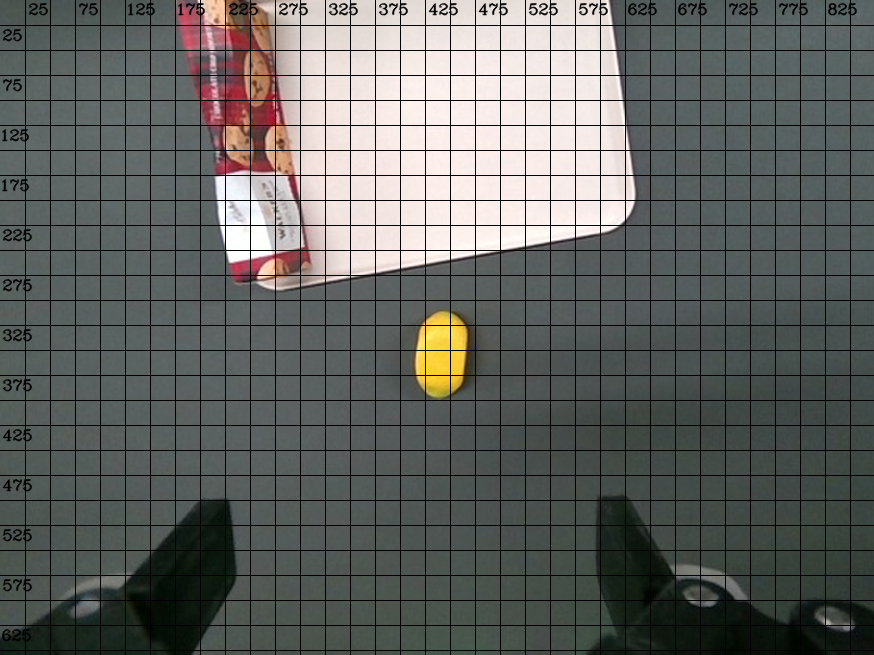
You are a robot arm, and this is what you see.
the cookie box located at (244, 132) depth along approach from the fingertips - 15.6 in
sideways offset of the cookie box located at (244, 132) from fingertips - 6.5 in to the left
